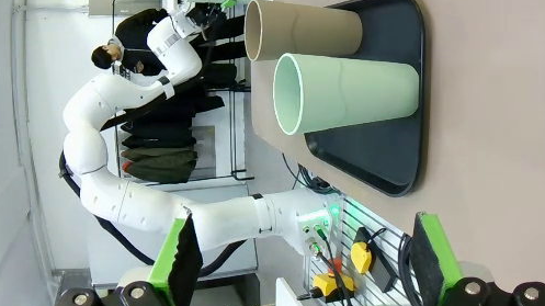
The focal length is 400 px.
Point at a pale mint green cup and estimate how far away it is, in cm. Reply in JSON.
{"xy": [320, 91], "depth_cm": 39.2}
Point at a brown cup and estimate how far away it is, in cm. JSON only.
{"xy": [279, 27], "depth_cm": 50.7}
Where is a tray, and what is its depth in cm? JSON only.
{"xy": [378, 154], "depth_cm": 54.9}
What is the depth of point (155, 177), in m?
4.000
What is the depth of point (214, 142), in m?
4.379
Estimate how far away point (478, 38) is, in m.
0.366
